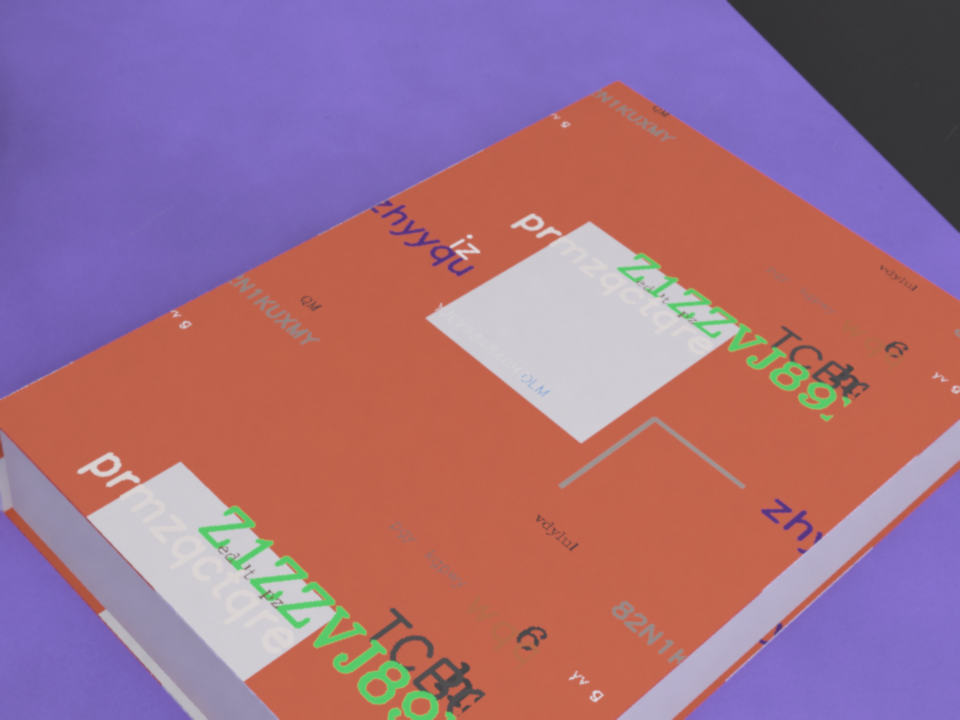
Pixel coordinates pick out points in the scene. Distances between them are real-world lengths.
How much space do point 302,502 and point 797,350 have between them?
12.3 cm

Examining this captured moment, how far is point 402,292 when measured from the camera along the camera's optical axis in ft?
1.138

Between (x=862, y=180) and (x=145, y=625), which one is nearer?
(x=145, y=625)

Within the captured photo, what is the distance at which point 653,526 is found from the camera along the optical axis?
306mm

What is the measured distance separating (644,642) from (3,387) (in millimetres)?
169

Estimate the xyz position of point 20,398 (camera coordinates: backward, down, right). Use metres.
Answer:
(-0.311, 0.008, -0.096)

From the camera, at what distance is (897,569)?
1.144 ft

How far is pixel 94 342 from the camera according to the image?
0.371 m

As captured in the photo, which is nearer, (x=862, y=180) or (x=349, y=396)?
(x=349, y=396)

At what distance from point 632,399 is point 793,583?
53mm

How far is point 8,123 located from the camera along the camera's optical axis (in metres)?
0.428

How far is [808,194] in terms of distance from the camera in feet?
1.464

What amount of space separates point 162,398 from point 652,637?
11.4cm

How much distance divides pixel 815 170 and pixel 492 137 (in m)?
0.099

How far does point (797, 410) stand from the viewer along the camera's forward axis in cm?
33.4

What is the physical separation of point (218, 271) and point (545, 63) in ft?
0.471

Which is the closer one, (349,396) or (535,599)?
(535,599)

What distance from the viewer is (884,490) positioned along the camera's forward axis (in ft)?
1.090

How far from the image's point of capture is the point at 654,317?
350 millimetres

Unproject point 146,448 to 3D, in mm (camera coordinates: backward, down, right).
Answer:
(-305, 18, -68)

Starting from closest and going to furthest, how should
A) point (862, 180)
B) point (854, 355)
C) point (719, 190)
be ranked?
point (854, 355)
point (719, 190)
point (862, 180)

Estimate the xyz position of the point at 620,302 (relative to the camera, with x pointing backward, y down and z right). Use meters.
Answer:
(-0.353, -0.014, 0.033)

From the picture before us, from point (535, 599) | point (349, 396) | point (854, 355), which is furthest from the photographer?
point (854, 355)
